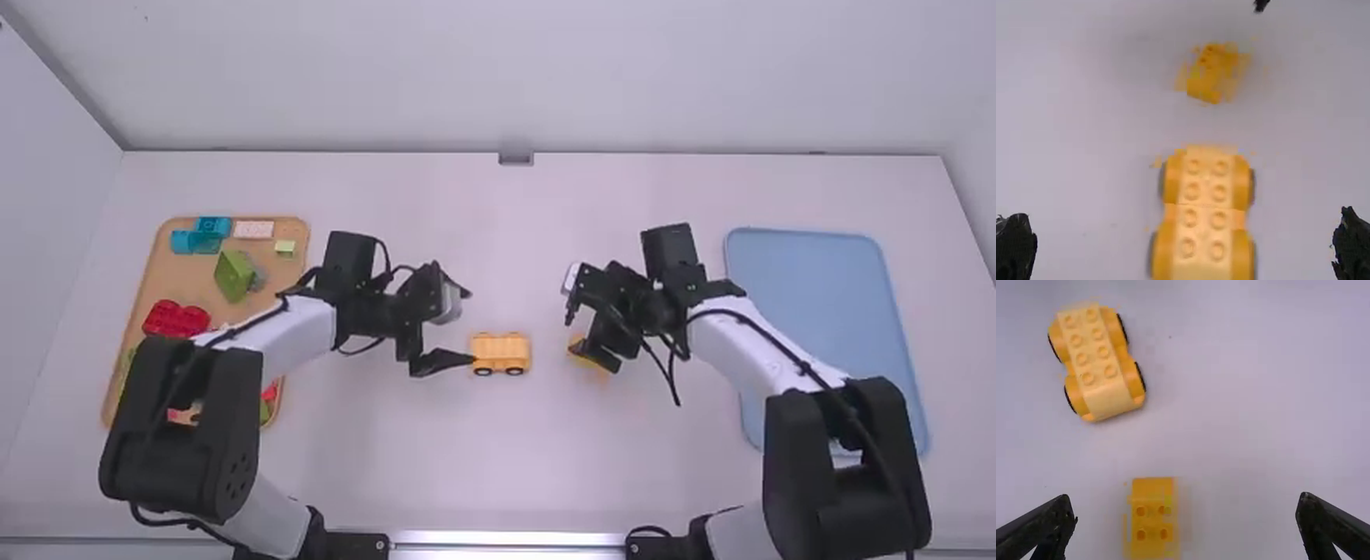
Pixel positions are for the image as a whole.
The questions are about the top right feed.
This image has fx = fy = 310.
The chassis at pixel (1205, 232) lies to the gripper's right.
The depth of the chassis at pixel (1205, 232) is 16.9 centimeters.
Measured in the wrist cam image, the chassis at pixel (1205, 232)'s vertical distance from the end effector's aim line is 5.7 centimeters down.
